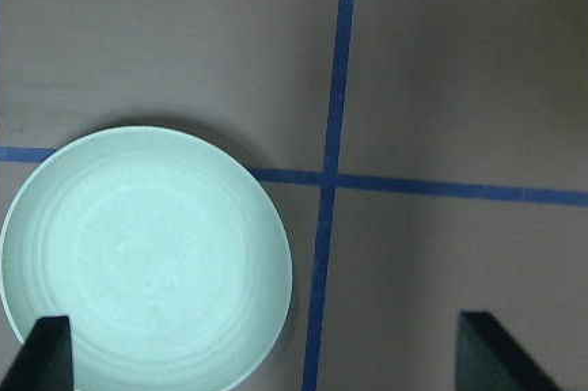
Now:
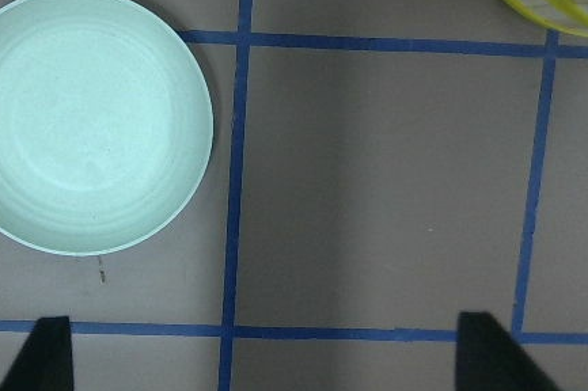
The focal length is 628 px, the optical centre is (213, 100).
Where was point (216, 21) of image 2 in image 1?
[299, 159]
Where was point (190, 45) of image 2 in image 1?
[268, 186]
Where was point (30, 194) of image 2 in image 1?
[89, 337]
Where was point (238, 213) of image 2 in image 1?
[315, 371]
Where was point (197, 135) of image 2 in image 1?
[273, 288]
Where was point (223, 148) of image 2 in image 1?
[301, 299]
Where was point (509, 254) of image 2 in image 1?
out of view
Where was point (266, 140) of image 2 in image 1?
[351, 292]
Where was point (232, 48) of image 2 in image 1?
[316, 189]
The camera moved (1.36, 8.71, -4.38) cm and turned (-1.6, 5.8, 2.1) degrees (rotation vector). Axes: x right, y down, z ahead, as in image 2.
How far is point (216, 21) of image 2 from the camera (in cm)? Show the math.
In image 1: (299, 159)
Lens distortion: small
Corrected for the turn = (299, 159) rotated by (1.6, -5.8, -2.1) degrees = (237, 139)
Shift in y = 139 − 21 = 118 px
Pixels from centre = 139 − 100 = 39 px
Depth = (focal length × move down − pixels from centre × move ahead) / shift = (628 × 8.71 − 39 × (-4.38)) / 118 = (5469.88 − (-170.82)) / 118 = 5640.7 / 118 = 47.8 cm
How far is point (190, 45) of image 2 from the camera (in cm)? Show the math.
In image 1: (268, 186)
Lens distortion: small
Corrected for the turn = (268, 186) rotated by (1.6, -5.8, -2.1) degrees = (207, 167)
Shift in y = 167 − 45 = 122 px
Pixels from centre = 167 − 100 = 67 px
Depth = (focal length × move down − pixels from centre × move ahead) / shift = (628 × 8.71 − 67 × (-4.38)) / 122 = (5469.88 − (-293.46)) / 122 = 5763.34 / 122 = 47.2 cm
